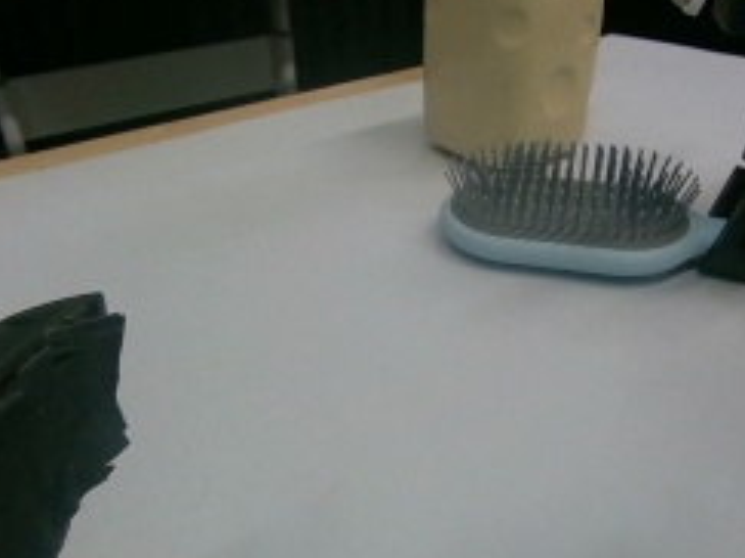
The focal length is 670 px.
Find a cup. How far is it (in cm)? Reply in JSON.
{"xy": [513, 1], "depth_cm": 35.0}
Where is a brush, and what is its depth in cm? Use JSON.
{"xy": [559, 206], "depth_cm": 29.9}
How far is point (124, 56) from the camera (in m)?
1.605
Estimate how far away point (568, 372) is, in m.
0.245
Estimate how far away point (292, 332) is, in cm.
27.0
